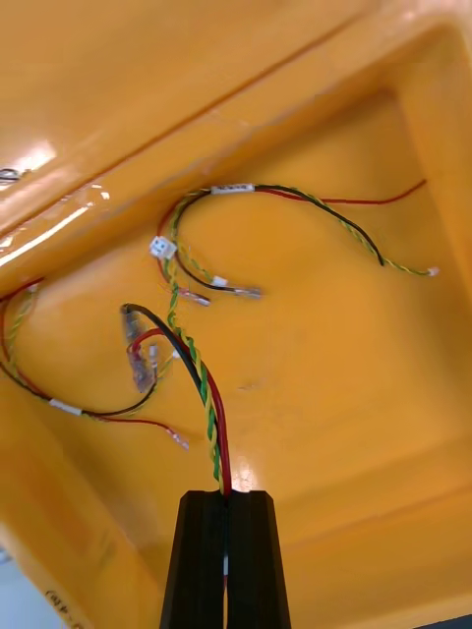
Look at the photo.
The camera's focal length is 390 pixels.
Q: what is the distance from camera to the spot at pixel (428, 368) minus the distance to the spot at pixel (385, 67)
Measure in inches.
A: 3.2
Q: How much further from the lens than the spot at pixel (429, 403) is the spot at pixel (96, 502) (inches)?
A: 1.9
Q: Judging by depth only, is the spot at pixel (385, 43) nearer to the viewer than the spot at pixel (69, 291)? True or false?
A: True.
Q: 4 in — is the spot at pixel (388, 58) closer than that to the camera? True or false?
A: False.
Q: Estimate the distance that separates the spot at pixel (385, 67) and the spot at pixel (96, 502). Measure in inches.
A: 13.2
